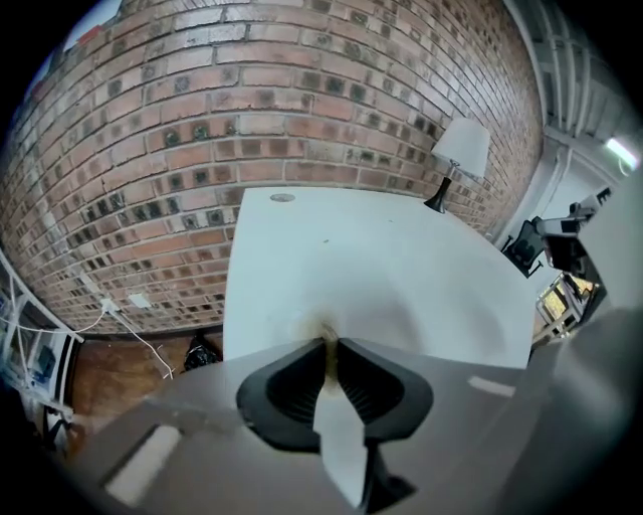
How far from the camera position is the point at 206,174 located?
301mm

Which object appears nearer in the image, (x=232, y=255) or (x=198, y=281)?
(x=232, y=255)

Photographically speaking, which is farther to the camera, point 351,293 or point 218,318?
point 218,318

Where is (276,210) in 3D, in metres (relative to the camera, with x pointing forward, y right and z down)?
(0.284, -0.094, -0.107)

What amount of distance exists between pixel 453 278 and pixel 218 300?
820 millimetres

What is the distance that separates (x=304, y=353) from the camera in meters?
0.084

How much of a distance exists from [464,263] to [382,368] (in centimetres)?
34.2

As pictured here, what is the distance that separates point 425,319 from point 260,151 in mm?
479

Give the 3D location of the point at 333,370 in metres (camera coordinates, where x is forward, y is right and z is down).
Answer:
(0.104, 0.007, 0.082)

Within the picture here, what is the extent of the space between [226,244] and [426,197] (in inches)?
34.35

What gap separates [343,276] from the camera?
18.3cm

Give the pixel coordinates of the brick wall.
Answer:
(252, 111)

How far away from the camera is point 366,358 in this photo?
0.248 feet

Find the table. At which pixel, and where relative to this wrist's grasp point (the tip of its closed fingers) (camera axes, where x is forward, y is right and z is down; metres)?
(382, 272), offset (0.089, 0.070, -0.044)

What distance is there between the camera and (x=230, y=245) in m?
0.465

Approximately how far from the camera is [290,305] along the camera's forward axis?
0.144 m

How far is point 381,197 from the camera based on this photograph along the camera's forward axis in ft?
1.519

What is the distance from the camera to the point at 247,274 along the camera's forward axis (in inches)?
6.38

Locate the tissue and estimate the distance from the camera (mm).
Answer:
[325, 334], 111 mm

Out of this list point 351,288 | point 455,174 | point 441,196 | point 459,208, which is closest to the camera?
point 351,288
